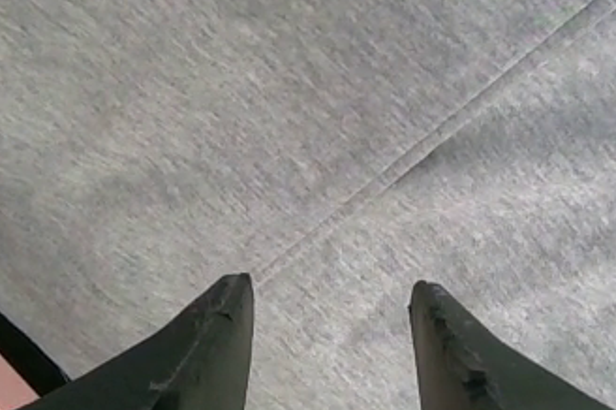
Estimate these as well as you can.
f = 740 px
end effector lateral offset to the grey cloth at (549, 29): Right 5.3cm.
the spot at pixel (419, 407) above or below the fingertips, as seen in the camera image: Below.
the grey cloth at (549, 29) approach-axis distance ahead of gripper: 6.8cm.
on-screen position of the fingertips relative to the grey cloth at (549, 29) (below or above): Below.
